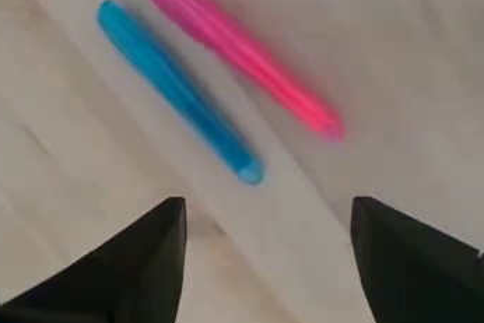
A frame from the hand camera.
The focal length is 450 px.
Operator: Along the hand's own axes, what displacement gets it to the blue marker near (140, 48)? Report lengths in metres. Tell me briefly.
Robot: Head 0.044 m left, 0.030 m up and 0.073 m forward.
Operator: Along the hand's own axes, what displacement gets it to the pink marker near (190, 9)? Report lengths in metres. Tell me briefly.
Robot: Head 0.024 m left, 0.045 m up and 0.067 m forward.
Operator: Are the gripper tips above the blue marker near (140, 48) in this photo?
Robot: No.
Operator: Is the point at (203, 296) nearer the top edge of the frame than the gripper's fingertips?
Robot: No.
